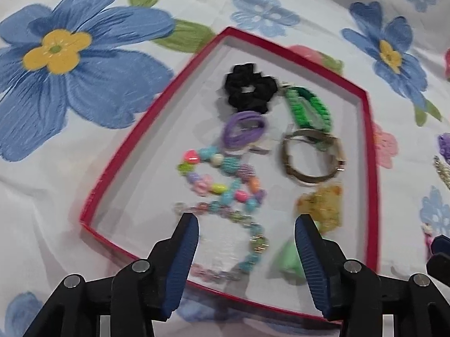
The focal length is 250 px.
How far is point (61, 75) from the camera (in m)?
0.180
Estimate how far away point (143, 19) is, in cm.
25.1
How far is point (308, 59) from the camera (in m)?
0.296
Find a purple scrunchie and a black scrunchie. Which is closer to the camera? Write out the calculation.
Purple scrunchie: pixel (232, 141), depth ≈ 20.3 cm
Black scrunchie: pixel (241, 77), depth ≈ 24.4 cm
Depths: 20.3 < 24.4
Closer: purple scrunchie
